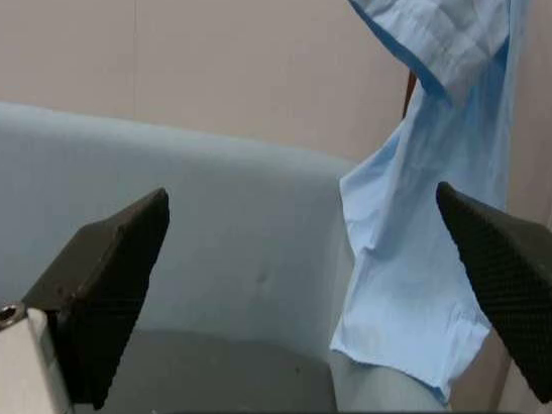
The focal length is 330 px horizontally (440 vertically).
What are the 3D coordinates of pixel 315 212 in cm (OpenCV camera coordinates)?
(9.4, 0.9, 77.8)

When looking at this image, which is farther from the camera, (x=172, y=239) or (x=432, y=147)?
(x=172, y=239)

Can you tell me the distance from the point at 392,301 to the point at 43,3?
995 millimetres

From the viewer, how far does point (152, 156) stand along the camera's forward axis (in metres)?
0.775

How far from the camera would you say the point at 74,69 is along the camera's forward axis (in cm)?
86.4

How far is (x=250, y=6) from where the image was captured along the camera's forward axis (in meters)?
0.809

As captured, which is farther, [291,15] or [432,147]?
[291,15]

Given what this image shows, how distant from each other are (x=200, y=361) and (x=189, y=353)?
0.035m

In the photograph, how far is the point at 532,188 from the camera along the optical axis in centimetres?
86.5

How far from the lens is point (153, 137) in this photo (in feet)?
2.590

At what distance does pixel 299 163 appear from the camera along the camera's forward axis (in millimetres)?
785

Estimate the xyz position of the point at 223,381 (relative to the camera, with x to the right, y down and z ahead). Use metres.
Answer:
(-0.109, 0.270, 0.680)

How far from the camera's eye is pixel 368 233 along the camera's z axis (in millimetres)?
631

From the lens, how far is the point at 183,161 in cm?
77.4

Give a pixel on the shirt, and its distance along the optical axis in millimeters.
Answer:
(430, 159), 509 millimeters

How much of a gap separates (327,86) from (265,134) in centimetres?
18.5

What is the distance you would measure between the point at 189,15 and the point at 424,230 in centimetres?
67.5

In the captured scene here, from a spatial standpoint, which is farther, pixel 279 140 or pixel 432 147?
pixel 279 140
